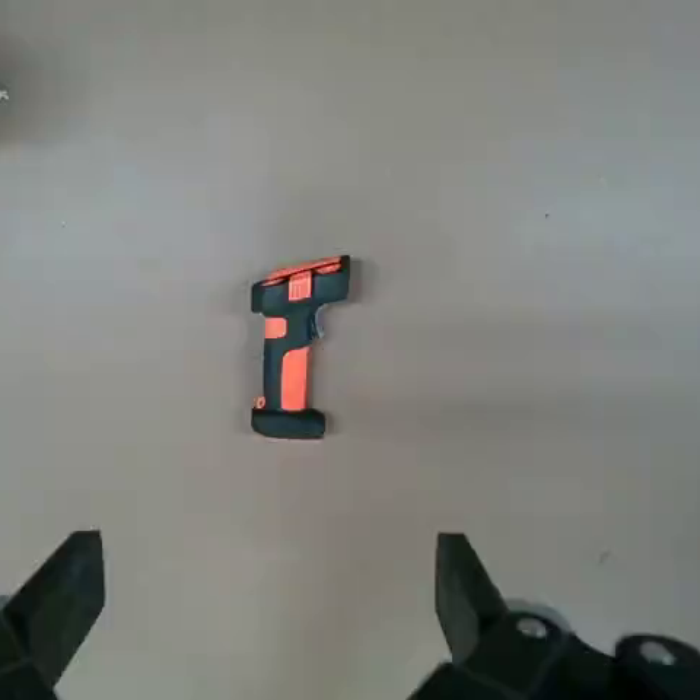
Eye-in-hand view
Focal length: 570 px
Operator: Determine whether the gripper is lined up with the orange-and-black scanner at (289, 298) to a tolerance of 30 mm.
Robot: no
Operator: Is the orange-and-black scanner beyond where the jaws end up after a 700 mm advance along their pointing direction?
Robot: no
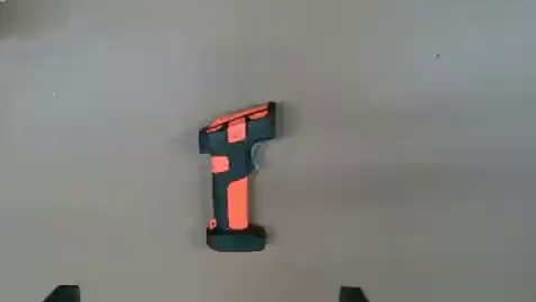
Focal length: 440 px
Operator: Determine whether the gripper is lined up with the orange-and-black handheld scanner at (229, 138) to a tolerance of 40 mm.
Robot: yes
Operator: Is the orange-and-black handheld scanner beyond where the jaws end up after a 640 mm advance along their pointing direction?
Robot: no
